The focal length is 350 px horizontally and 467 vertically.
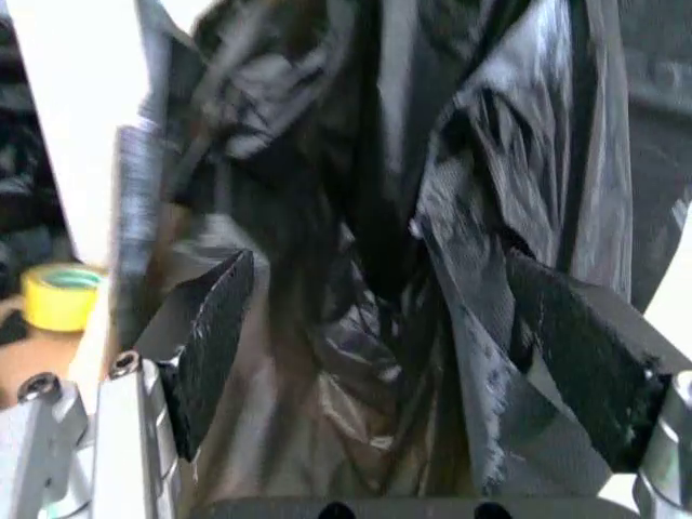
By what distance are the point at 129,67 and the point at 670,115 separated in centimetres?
51.1

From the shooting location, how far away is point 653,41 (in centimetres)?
19.1

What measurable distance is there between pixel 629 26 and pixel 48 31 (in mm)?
621

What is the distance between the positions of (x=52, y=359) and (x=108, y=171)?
22.1 cm

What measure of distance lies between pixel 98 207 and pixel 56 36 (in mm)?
186

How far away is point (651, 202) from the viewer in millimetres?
223

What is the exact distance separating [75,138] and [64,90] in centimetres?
5.3

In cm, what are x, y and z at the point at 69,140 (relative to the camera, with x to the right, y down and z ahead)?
(-41.2, -13.6, 52.2)

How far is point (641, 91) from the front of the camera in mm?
200

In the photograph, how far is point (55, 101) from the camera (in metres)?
0.500

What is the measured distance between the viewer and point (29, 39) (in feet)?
1.558

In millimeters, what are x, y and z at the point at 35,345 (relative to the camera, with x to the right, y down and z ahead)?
(-457, 95, 512)

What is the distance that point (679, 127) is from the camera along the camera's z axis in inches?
8.00

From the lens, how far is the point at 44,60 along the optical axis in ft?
1.567

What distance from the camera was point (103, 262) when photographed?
24.05 inches

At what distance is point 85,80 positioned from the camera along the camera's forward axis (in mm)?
459

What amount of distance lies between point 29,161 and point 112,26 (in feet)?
1.334

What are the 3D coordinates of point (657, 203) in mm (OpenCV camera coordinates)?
(203, -27, 222)
